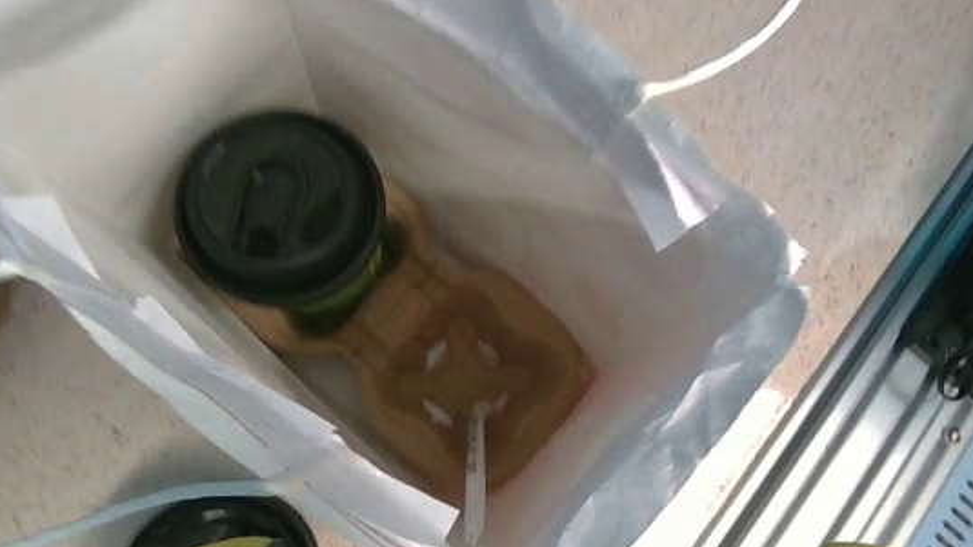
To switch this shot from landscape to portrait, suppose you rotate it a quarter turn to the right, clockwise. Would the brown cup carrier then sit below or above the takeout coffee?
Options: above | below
below

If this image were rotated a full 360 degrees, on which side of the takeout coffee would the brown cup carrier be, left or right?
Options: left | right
right

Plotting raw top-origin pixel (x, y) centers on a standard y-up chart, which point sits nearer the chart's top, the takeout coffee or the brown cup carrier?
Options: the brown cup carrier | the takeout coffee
the brown cup carrier

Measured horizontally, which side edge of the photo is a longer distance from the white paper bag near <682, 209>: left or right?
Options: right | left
left

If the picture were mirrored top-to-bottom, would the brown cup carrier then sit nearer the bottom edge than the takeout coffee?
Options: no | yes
no

